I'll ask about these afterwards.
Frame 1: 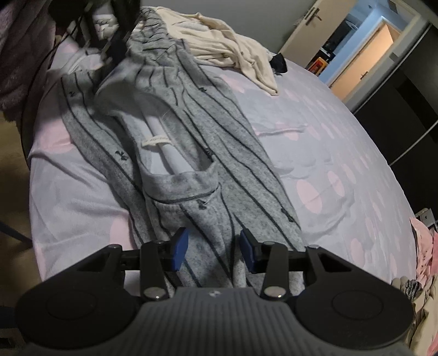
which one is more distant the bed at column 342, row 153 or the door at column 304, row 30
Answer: The door, I'd say.
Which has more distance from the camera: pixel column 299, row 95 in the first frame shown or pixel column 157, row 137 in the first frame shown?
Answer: Pixel column 299, row 95 in the first frame shown sits farther back.
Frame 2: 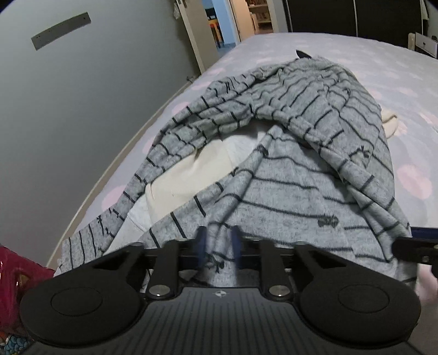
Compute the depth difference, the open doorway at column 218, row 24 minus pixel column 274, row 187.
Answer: About 2.655 metres further away.
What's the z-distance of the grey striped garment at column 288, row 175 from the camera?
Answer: Roughly 0.181 metres.
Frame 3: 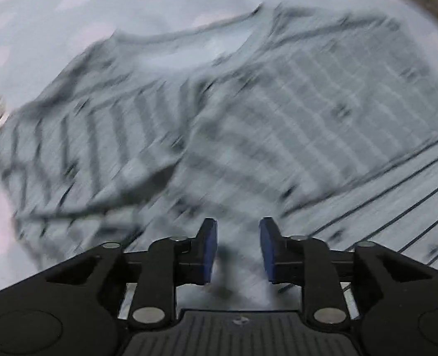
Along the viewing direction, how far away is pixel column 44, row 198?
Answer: Depth: 0.229 metres.
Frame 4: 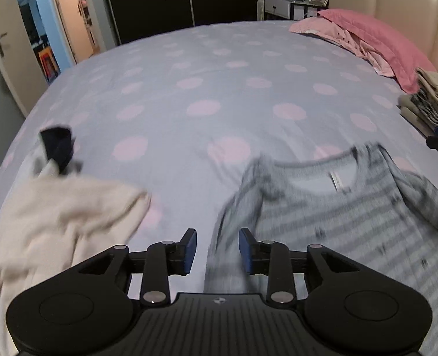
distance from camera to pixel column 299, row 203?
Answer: Depth: 0.292 metres.
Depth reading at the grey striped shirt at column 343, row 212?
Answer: Close to 0.277 metres.
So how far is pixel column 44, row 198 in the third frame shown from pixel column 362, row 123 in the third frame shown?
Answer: Around 0.301 metres.
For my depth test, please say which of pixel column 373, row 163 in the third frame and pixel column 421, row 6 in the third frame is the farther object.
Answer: Pixel column 421, row 6 in the third frame lies farther out.
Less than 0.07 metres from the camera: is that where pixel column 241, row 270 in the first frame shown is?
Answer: Nope.
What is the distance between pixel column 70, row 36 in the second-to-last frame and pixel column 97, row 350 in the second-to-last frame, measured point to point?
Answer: Straight line: 0.426 metres.
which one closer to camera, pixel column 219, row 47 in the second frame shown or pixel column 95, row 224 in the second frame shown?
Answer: The nearer one is pixel column 95, row 224 in the second frame shown.
